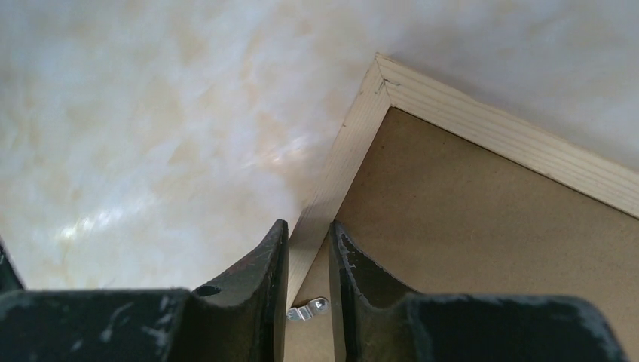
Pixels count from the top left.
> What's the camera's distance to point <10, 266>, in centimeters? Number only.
20.8
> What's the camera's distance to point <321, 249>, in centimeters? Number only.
15.5
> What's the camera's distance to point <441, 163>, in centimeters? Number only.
13.9
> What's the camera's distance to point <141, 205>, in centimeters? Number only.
18.1
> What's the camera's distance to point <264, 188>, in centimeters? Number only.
16.5
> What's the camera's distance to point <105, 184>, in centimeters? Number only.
18.2
